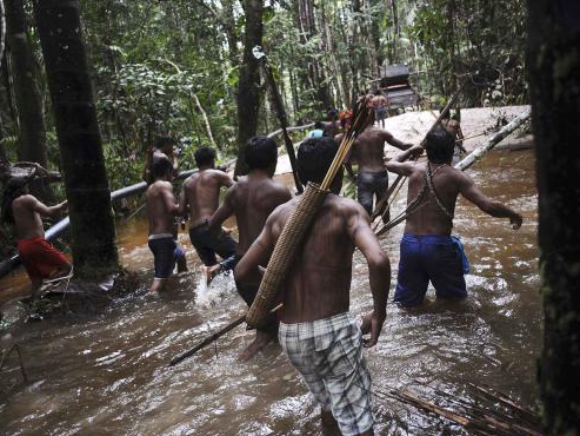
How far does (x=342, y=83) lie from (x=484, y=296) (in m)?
16.6

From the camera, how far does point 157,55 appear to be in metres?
14.4

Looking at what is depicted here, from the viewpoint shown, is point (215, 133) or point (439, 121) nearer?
point (439, 121)

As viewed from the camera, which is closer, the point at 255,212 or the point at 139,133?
the point at 255,212

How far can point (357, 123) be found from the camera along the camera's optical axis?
255cm

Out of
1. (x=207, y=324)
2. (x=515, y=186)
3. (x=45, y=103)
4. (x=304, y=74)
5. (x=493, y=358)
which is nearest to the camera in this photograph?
(x=493, y=358)

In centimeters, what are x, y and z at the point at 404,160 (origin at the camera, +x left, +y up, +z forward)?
(-117, 59, 530)

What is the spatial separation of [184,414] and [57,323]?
2741 millimetres

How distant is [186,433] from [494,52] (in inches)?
324

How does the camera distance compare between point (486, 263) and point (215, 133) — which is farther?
point (215, 133)

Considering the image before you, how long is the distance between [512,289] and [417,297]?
3.65 ft

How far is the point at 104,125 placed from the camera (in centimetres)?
1402

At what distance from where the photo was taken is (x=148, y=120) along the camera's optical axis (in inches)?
509

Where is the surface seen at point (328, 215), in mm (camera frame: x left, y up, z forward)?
(-180, 13, 2383)

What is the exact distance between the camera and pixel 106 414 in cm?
355

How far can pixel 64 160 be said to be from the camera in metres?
5.56

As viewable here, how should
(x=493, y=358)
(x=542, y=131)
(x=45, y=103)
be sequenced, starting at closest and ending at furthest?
1. (x=542, y=131)
2. (x=493, y=358)
3. (x=45, y=103)

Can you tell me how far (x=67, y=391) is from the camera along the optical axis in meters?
3.98

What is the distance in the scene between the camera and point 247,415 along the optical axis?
131 inches

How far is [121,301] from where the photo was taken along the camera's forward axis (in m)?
5.92

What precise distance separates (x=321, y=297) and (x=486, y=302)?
285 cm

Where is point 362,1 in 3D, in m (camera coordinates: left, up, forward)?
(-3.41, 10.09, 24.10)

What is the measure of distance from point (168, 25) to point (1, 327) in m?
12.7
